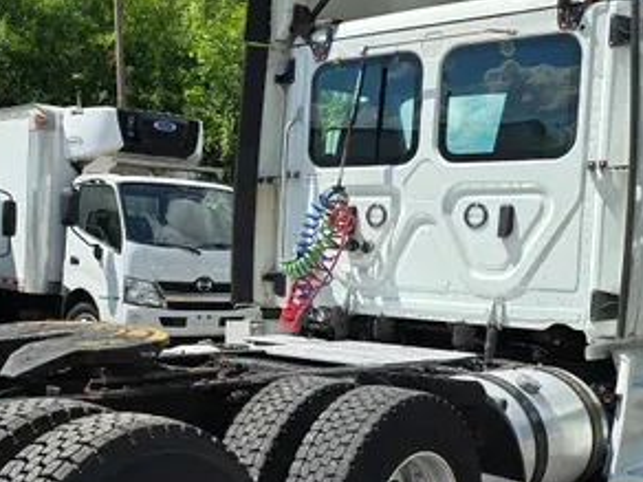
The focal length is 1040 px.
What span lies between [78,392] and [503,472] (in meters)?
1.91

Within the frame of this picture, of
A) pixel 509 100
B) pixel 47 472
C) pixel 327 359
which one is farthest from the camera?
pixel 509 100

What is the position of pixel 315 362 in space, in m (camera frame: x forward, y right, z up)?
(4.72, -0.03, -0.55)

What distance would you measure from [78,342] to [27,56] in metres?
18.3

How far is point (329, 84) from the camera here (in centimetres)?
630

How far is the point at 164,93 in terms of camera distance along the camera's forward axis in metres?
22.6

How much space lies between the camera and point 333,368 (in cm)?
442

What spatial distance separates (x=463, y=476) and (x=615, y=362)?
6.11ft

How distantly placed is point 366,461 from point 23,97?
19102 millimetres

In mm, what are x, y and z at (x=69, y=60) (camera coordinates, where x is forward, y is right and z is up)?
(21404, -5233, 3744)

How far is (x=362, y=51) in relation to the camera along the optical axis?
6154mm

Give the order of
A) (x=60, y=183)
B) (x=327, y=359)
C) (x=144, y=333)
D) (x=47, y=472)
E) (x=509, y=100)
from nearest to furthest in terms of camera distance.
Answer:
(x=47, y=472)
(x=144, y=333)
(x=327, y=359)
(x=509, y=100)
(x=60, y=183)

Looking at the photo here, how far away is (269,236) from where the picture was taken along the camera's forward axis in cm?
650

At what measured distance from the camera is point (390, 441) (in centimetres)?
365

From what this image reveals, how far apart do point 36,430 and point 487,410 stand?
91.6 inches

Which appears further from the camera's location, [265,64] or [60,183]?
[60,183]

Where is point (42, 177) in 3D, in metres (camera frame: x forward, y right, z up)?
(13.12, -3.58, 0.83)

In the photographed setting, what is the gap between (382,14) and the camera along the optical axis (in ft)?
22.4

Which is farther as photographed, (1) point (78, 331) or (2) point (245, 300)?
(2) point (245, 300)

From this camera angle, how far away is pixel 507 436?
4527 millimetres

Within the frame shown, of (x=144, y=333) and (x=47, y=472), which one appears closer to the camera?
(x=47, y=472)

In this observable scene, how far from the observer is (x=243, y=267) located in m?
6.45

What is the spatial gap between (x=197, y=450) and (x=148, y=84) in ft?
67.2
